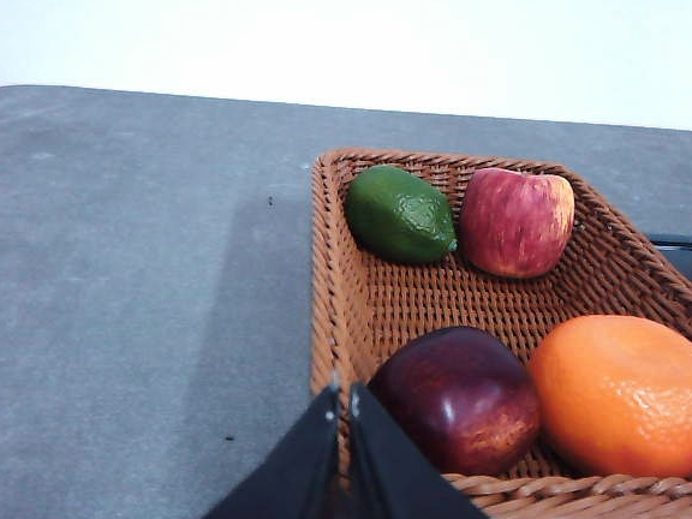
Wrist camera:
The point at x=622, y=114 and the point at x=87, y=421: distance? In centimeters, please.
74.4cm
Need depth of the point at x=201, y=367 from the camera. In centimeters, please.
29.1cm
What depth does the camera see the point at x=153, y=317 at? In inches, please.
12.7in
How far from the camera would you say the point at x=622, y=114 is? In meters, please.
0.741m
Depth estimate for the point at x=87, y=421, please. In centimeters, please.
25.4cm
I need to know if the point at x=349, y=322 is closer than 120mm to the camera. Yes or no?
no
